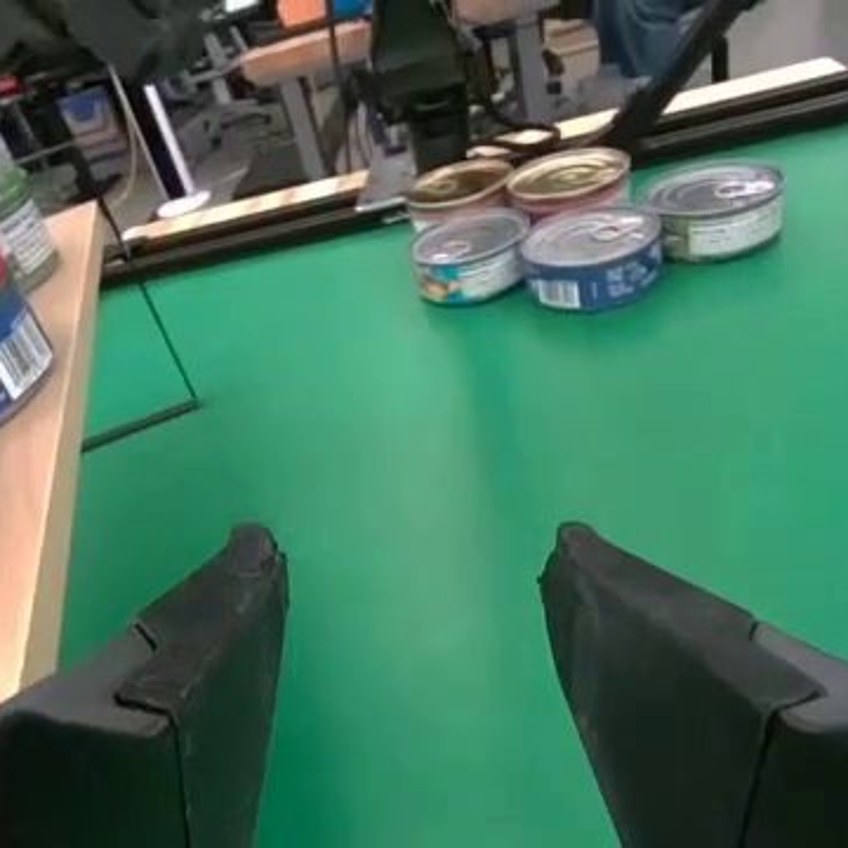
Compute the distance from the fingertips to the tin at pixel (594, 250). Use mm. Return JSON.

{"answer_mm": 404}

